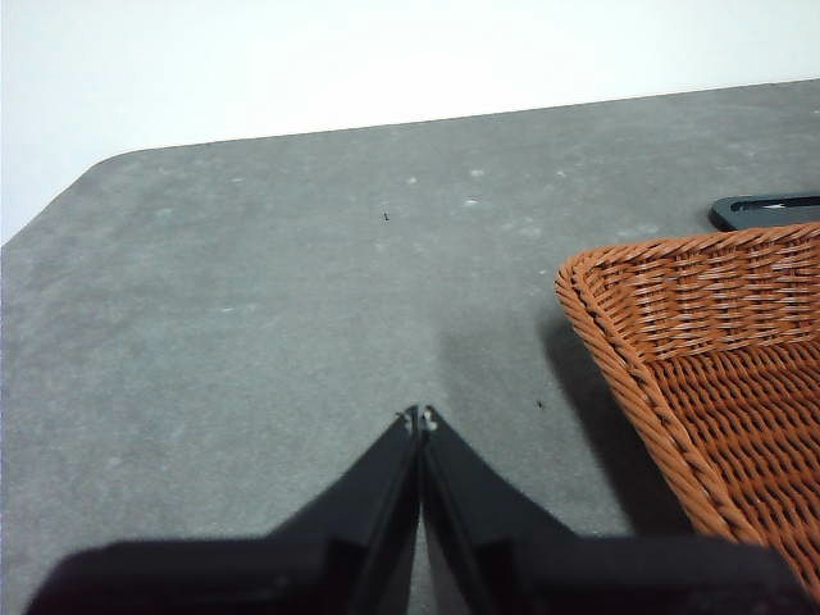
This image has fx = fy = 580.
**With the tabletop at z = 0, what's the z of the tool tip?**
119 mm

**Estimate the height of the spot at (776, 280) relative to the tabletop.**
42 mm

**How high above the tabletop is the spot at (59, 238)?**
0 mm

